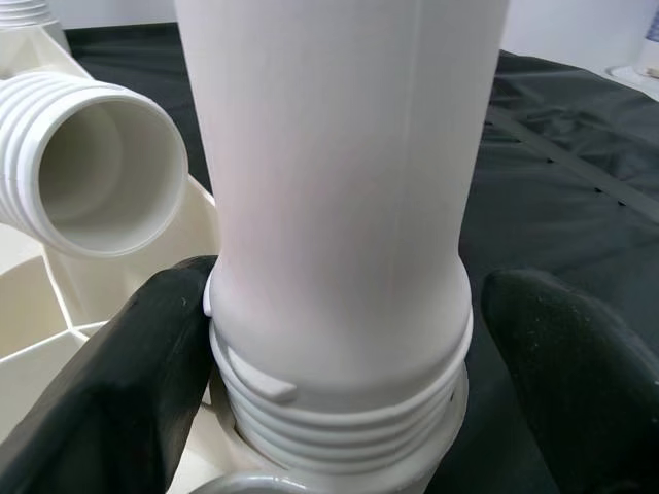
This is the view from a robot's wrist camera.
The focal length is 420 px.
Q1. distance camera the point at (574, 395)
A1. 6.5cm.

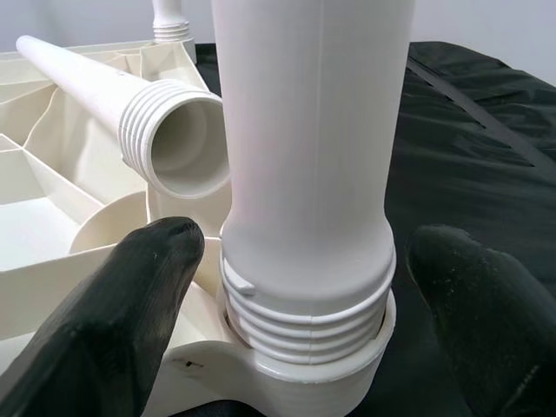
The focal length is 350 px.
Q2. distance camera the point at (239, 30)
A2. 5.7cm.

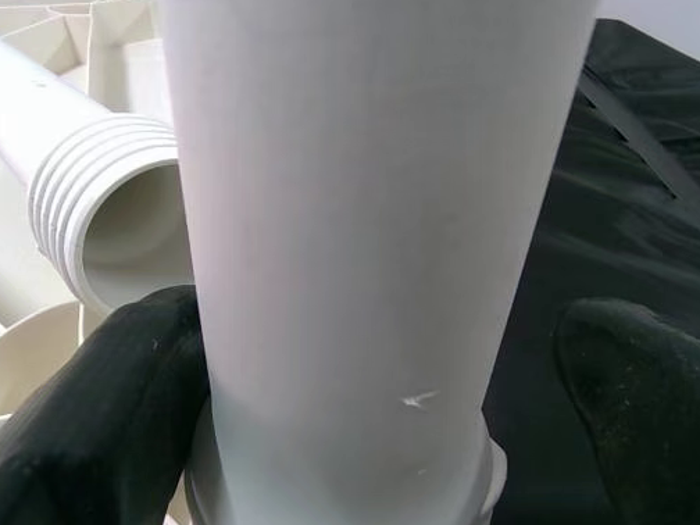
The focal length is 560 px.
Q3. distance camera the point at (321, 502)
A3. 6.6cm.

